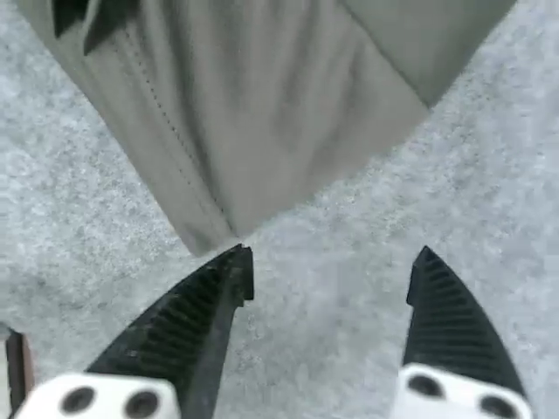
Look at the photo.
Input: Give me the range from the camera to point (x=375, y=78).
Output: 16.4 centimeters
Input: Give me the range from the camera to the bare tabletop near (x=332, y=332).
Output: 20.5 centimeters
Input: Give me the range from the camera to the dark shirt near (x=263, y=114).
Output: 16.2 centimeters
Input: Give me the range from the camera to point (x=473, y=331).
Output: 8.9 centimeters
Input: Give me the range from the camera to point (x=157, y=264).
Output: 17.3 centimeters
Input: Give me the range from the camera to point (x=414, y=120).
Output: 17.3 centimeters
